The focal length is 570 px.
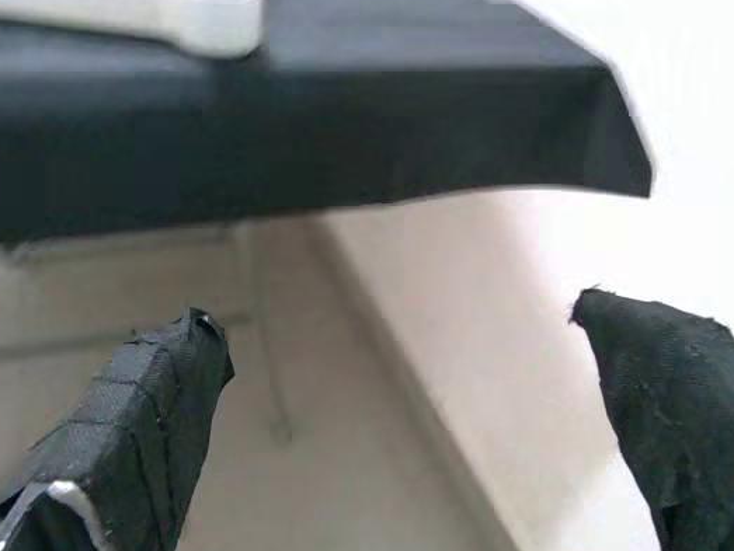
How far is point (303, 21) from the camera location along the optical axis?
1.416 ft

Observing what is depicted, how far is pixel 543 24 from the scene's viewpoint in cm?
50.8

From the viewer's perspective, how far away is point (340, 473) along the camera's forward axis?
874mm

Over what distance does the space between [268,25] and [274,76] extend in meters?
0.06

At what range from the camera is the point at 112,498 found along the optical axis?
0.07 meters

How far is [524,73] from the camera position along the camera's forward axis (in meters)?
0.44

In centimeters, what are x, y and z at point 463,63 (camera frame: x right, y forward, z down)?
(7.1, 42.2, -15.7)

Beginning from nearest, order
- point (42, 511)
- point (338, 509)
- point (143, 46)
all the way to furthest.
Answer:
point (42, 511)
point (143, 46)
point (338, 509)

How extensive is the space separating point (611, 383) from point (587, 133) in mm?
439

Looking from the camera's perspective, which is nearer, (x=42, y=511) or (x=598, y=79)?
(x=42, y=511)

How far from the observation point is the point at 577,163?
0.50 m

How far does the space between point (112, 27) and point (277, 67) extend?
0.11 m

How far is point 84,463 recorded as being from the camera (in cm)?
6.2

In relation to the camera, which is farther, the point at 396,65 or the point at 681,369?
the point at 396,65

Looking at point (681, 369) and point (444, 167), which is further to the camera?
point (444, 167)

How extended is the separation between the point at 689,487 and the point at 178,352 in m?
0.07

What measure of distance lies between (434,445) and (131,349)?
0.90m

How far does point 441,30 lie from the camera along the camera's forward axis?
46.7 centimetres

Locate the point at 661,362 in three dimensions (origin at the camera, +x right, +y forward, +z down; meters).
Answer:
(0.042, 0.081, 0.012)

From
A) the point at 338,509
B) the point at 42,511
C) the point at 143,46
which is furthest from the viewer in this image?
the point at 338,509

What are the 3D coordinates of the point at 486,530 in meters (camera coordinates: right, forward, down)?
(0.175, 0.842, 0.377)

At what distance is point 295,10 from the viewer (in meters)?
0.45

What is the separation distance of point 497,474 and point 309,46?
658mm
